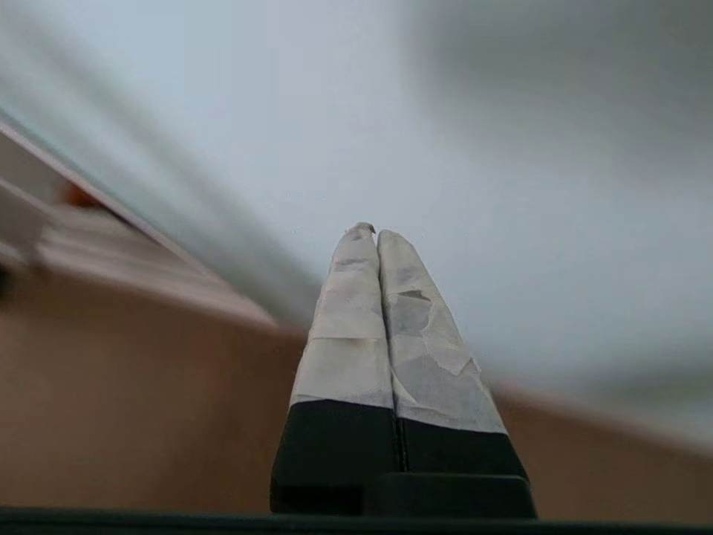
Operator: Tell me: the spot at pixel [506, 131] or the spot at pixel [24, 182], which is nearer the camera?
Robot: The spot at pixel [506, 131].
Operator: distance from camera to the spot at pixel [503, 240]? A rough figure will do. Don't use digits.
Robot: Three hundred forty-nine millimetres.
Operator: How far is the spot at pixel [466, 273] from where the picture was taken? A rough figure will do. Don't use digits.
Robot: Four hundred twelve millimetres.
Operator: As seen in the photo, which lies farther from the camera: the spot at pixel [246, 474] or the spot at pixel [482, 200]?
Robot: The spot at pixel [246, 474].
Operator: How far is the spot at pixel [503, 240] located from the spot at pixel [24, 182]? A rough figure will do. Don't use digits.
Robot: One thousand seven millimetres.
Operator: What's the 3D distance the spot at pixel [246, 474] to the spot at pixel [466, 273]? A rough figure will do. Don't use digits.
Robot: Six hundred sixty-nine millimetres.
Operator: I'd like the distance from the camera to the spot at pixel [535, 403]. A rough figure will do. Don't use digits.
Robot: Eight hundred thirty-three millimetres.
